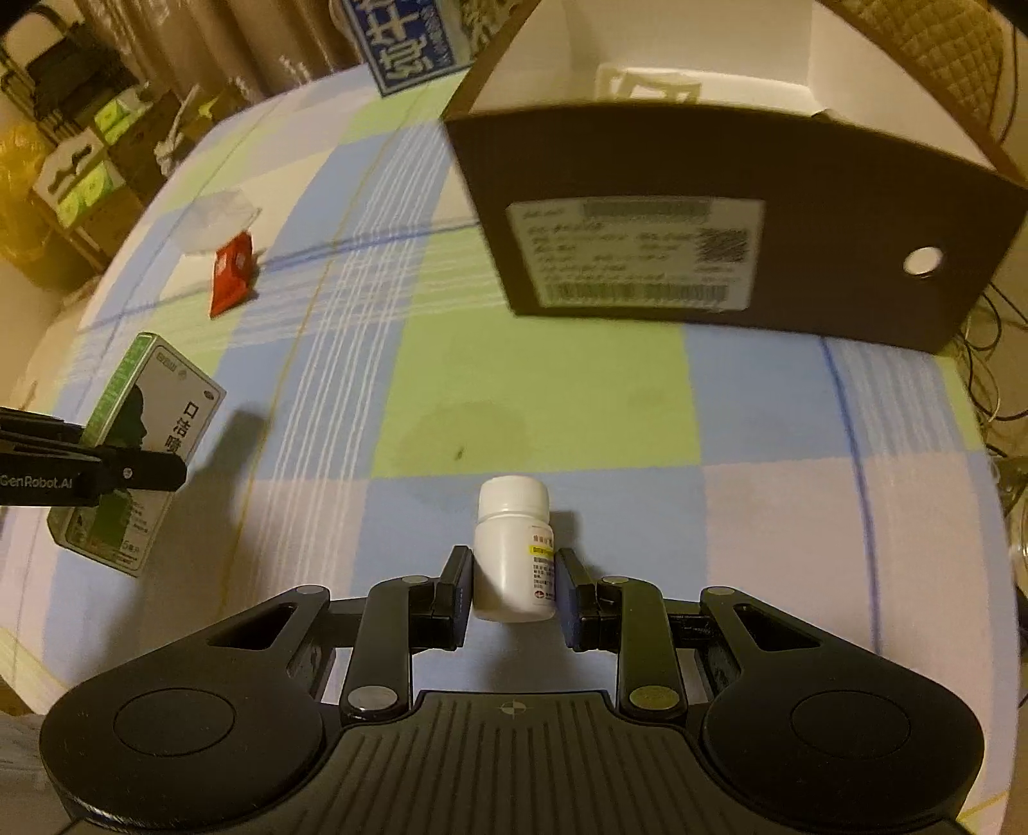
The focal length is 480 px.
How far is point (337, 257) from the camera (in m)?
0.31
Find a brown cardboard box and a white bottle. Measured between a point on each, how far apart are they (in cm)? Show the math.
Brown cardboard box: at (733, 207), depth ≈ 15.2 cm
White bottle: at (512, 534), depth ≈ 13.7 cm
Offset across the image ≈ 14.3 cm
Depth offset = 15.2 − 13.7 = 1.5 cm
Total distance = √(offset across the image² + depth offset²) = √(14.3² + 1.5²) = 14.4 cm
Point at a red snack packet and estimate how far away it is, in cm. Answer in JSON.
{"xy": [233, 265], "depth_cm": 30.7}
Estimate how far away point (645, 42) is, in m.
0.32
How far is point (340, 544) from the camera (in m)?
0.21
